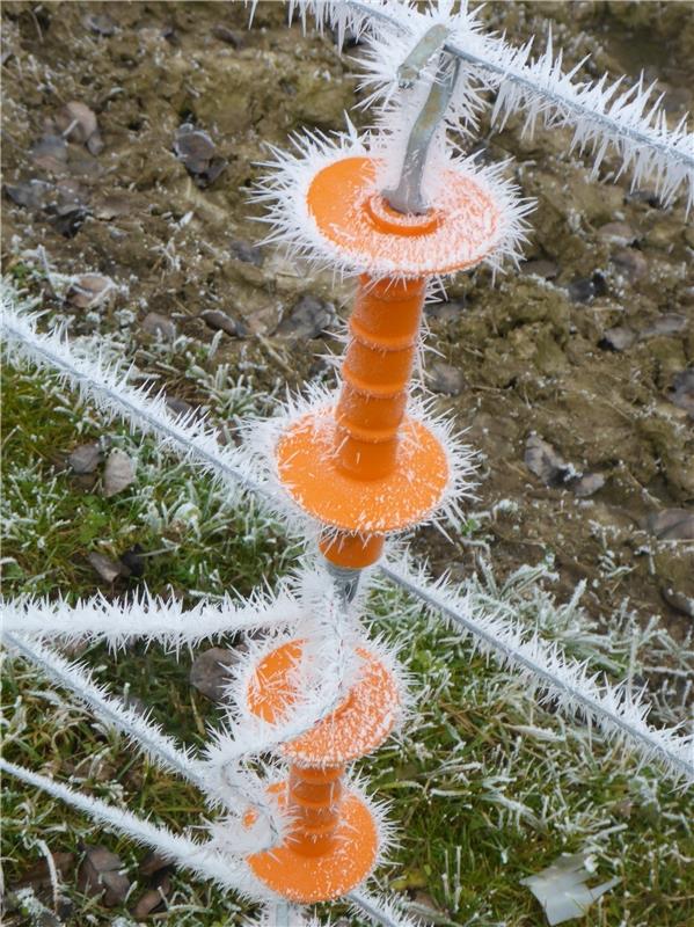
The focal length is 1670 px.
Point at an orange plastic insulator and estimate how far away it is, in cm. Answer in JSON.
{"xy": [319, 782], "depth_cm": 71.7}
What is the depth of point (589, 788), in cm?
90.7
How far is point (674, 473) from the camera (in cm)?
105.1
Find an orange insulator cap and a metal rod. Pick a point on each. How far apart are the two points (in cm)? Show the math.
Orange insulator cap: at (338, 725), depth ~ 68.4 cm
Metal rod: at (423, 132), depth ~ 54.4 cm
Difference in the image plane ~ 21.7 cm
Depth difference = 68.4 - 54.4 = 14.0 cm
Distance = sqrt(difference in the image plane**2 + depth difference**2) = sqrt(21.7**2 + 14.0**2) = 25.8 cm
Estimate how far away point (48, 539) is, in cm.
95.2
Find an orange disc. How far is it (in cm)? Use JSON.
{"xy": [396, 231], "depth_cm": 55.4}
